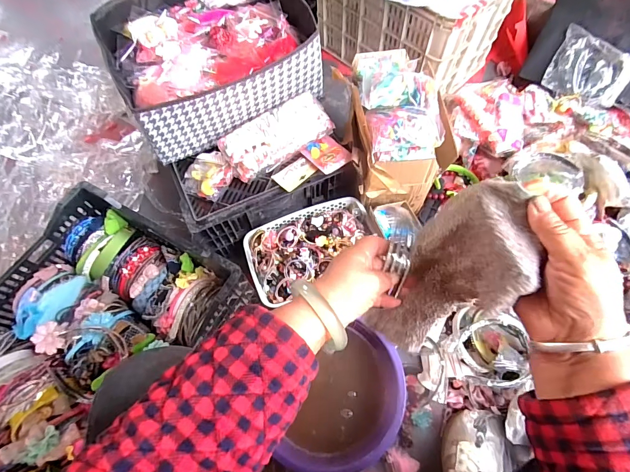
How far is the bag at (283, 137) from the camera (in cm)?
73.2
